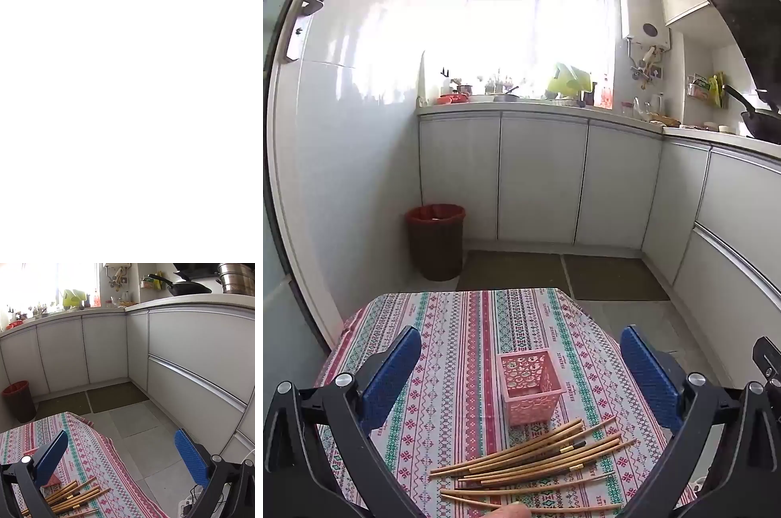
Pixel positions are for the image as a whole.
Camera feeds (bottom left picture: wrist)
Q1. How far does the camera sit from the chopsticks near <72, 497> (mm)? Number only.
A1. 240

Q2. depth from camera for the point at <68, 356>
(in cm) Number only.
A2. 105

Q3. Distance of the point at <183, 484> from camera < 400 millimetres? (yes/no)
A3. no

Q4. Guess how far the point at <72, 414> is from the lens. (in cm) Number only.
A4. 59

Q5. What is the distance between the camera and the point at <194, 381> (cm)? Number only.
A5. 57

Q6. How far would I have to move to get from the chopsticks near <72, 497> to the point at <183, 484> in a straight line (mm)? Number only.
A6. 498

